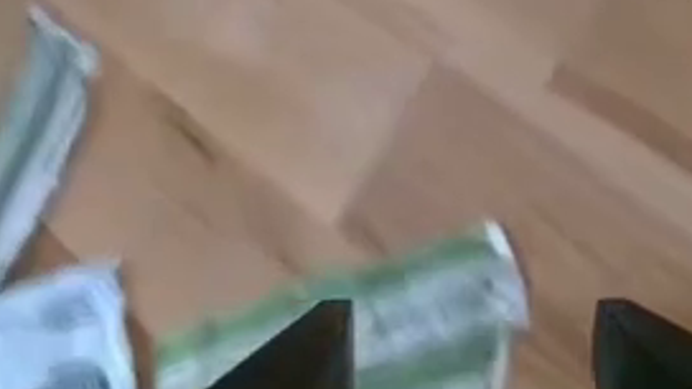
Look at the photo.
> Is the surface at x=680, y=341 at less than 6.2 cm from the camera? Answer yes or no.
No.
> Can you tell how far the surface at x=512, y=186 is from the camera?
14.5 cm.
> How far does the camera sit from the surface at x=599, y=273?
13.5 cm.
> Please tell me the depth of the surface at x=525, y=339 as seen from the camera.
14.0 cm.
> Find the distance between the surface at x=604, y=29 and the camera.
13.9 cm.
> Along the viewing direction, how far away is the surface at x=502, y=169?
14.6 cm.
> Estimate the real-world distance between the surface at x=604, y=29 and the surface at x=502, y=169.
3.0 cm.
